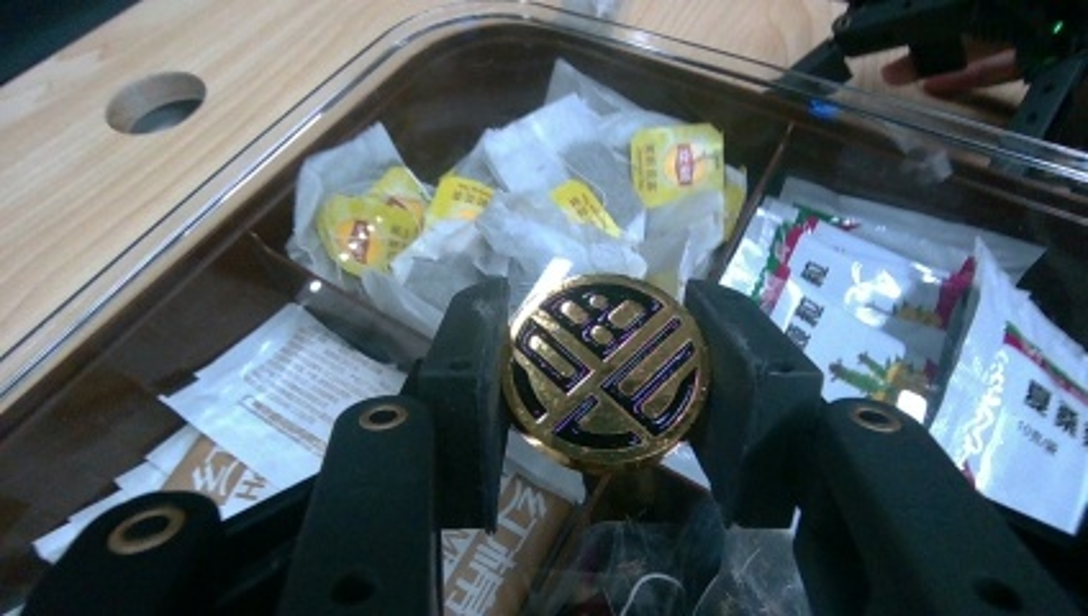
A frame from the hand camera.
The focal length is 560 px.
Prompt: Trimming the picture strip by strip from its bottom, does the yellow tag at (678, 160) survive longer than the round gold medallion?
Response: Yes

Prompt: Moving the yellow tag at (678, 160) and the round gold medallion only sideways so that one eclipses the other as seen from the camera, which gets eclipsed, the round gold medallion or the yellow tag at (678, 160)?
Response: The yellow tag

